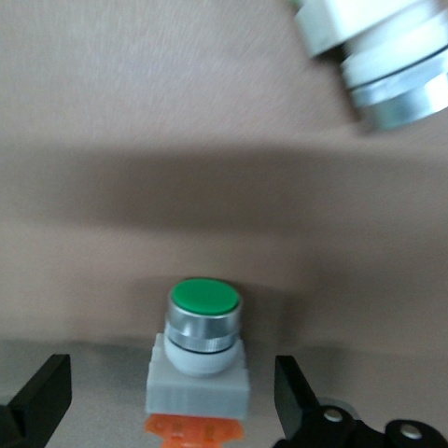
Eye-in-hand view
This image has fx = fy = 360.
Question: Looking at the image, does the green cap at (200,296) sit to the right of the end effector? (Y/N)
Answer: Y

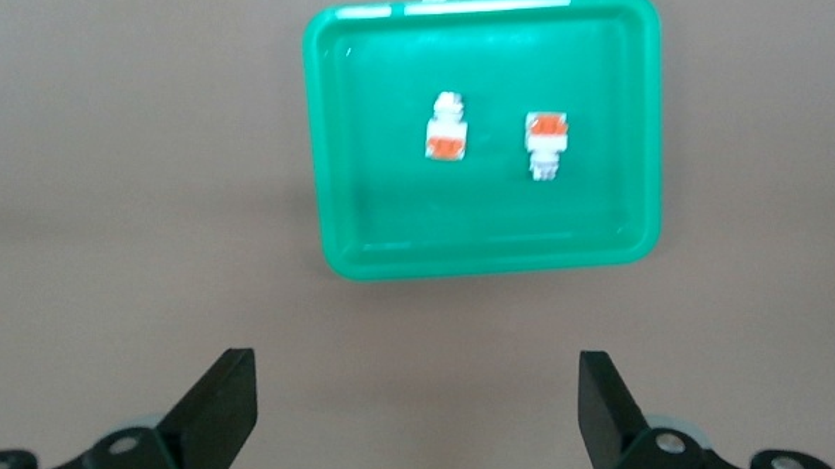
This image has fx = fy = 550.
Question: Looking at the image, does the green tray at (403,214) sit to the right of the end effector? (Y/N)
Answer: N

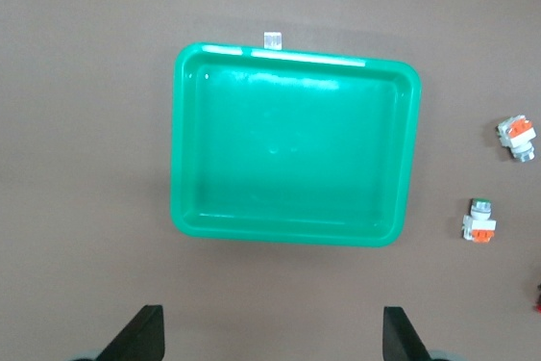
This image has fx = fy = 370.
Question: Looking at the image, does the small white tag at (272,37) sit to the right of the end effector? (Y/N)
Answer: N

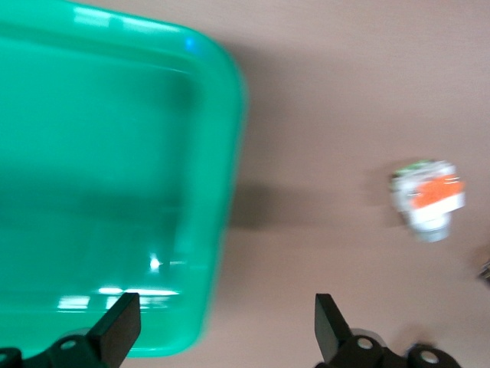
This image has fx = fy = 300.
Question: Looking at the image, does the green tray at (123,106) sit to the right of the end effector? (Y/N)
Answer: N

